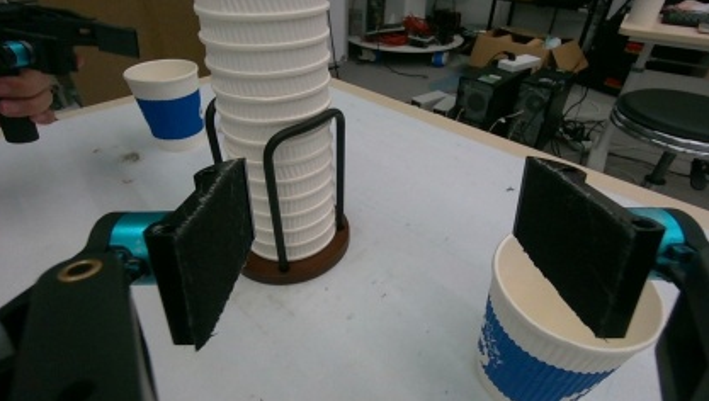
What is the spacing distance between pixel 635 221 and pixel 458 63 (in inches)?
128.41

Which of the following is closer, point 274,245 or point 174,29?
point 274,245

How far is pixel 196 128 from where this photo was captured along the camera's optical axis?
1.512 ft

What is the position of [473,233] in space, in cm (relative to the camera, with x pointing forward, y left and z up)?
(34.1, -11.0, -3.1)

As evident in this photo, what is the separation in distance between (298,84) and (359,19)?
10.365 feet

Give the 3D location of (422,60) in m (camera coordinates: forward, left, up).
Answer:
(3.100, -0.571, 1.181)

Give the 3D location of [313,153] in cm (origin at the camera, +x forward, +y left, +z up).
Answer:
(25.0, 2.8, 3.2)

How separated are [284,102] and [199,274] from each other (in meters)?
0.161

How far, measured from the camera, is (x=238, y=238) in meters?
0.096

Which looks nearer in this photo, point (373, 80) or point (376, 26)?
point (373, 80)

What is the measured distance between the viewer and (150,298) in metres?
0.278

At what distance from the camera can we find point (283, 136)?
0.221 metres

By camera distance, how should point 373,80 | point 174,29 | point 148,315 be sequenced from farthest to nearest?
point 373,80 > point 174,29 > point 148,315

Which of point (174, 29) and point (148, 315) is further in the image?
point (174, 29)

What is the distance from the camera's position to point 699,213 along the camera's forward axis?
1.228 feet

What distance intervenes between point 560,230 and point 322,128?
7.19 inches

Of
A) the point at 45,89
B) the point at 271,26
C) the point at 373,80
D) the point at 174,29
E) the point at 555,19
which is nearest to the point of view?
the point at 271,26

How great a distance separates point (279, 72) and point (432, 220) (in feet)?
0.691

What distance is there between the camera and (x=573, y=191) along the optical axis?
83mm

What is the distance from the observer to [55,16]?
31.3cm

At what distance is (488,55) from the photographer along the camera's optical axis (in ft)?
8.370

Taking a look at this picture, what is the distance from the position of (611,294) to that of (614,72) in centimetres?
313.4

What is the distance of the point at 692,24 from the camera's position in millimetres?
1103
